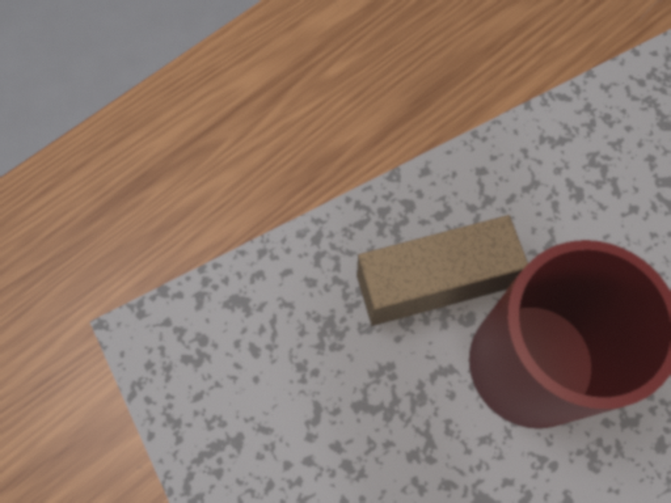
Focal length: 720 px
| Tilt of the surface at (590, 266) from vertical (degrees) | 0 |
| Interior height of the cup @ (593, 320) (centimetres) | 10.2 |
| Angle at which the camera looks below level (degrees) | 71 |
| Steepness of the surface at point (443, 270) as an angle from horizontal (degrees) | 0 |
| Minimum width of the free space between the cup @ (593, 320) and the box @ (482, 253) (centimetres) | 0.8 |
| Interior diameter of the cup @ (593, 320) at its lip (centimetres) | 6.5 |
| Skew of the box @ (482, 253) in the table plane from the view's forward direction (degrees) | 76 |
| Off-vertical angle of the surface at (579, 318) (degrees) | 1 |
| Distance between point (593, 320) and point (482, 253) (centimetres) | 6.9 |
